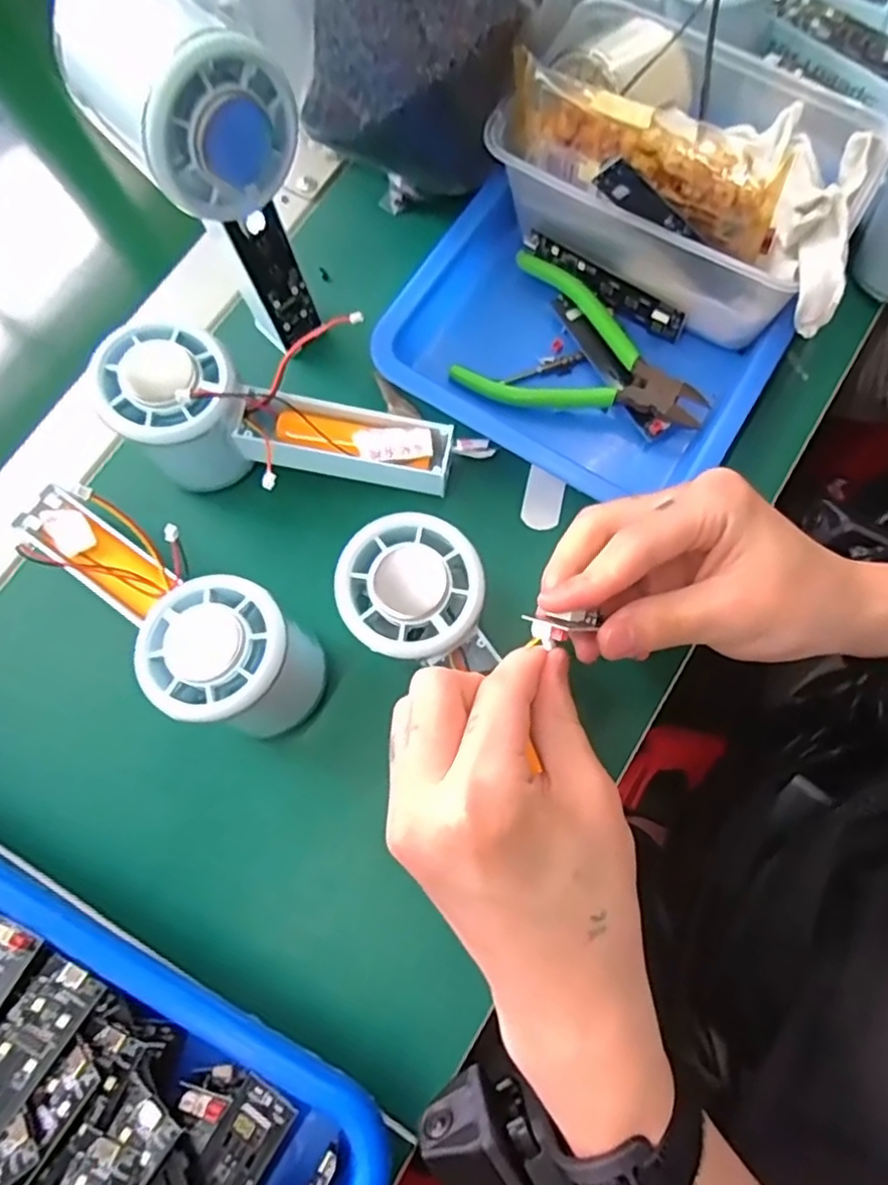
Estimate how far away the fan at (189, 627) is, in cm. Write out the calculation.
Opposite edges: (48, 486), (293, 731)
True span across the line of sight ≈ 14.8 cm
Apparent span = sqrt((293 - 48)^2 + (731 - 486)^2) = 346 px
Focal length ≈ 670 px
Distance = focal length * true span / apparent span = 670 * 14.8 / 346 = 28.7 cm
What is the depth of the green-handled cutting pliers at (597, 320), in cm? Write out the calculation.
Opposite edges: (450, 369), (708, 408)
True span across the line of sight ≈ 12.9 cm
Apparent span = sqrt((708 - 450)^2 + (408 - 369)^2) = 261 px
Distance = focal length * true span / apparent span = 670 * 12.9 / 261 = 33.1 cm
